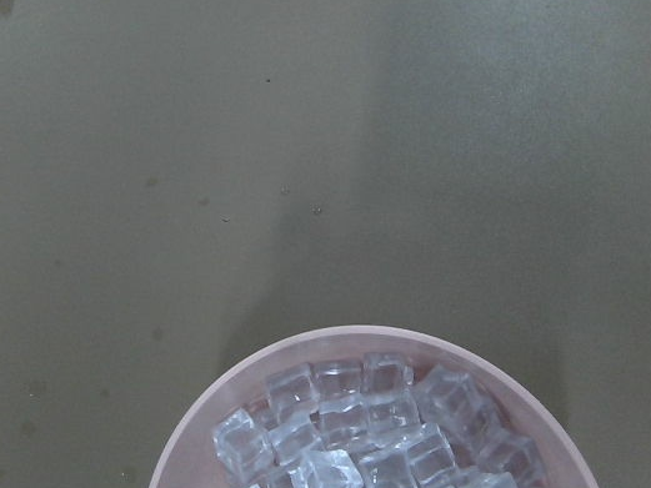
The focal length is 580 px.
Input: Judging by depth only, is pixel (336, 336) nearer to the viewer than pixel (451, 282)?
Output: yes
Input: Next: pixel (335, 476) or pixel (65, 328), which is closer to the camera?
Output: pixel (335, 476)
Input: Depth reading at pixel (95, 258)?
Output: 0.391 m
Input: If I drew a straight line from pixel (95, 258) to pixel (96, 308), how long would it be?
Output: 0.034 m
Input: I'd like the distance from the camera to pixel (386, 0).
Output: 0.374 m
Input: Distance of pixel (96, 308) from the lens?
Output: 0.385 m
